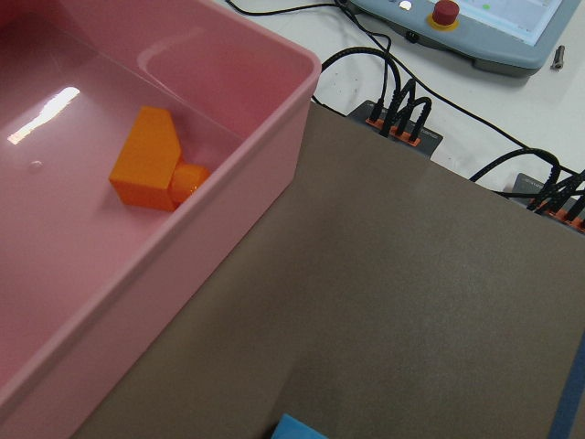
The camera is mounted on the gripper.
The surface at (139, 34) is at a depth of 30.3 cm.
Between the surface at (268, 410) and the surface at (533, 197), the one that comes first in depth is the surface at (268, 410).
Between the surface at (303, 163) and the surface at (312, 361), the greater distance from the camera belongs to the surface at (303, 163).
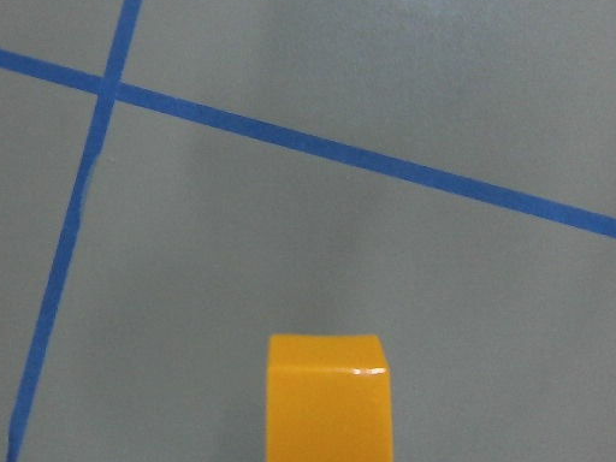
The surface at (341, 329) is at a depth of 30.1 cm.
